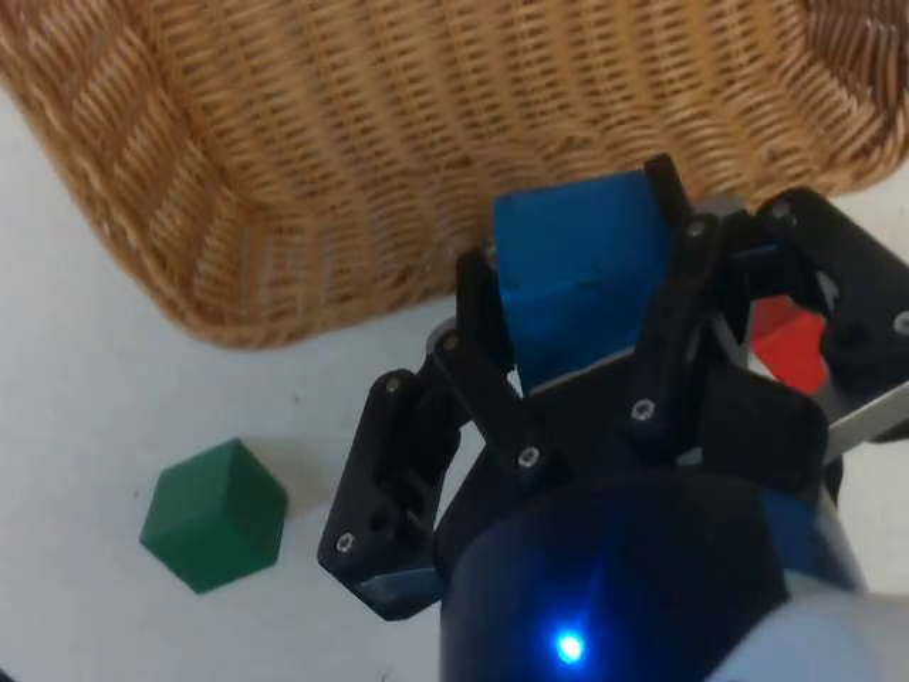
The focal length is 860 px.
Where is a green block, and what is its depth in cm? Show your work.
Pixel: (213, 529)
Edge pixels: (149, 549), (282, 488)
Apparent size = sqrt((282 - 149)**2 + (549 - 488)**2) = 146 px
Actual size ~ 7.4 cm
Depth = focal length * actual size / apparent size = 860 * 7.4 / 146 = 43.6 cm
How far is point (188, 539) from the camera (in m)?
0.427
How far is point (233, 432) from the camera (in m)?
0.454
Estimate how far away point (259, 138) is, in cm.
34.1
